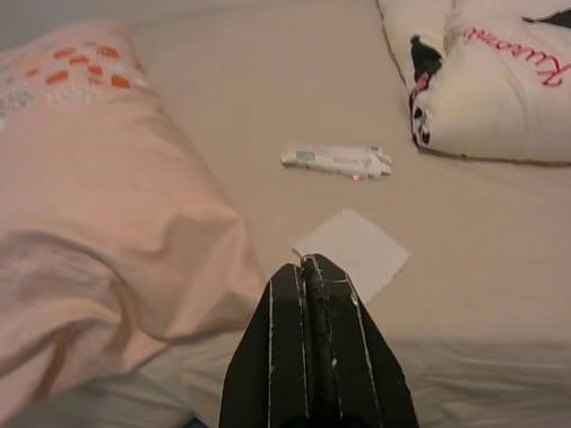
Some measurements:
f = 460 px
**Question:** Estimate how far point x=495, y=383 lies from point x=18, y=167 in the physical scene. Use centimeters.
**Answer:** 55.8 centimeters

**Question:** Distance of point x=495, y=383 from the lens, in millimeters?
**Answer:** 491 millimeters

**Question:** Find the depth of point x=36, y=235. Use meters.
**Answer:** 0.438 meters

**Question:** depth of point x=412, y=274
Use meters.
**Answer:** 0.522 meters

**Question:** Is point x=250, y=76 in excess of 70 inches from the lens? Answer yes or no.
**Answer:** no

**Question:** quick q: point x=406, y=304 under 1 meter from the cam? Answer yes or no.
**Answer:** yes

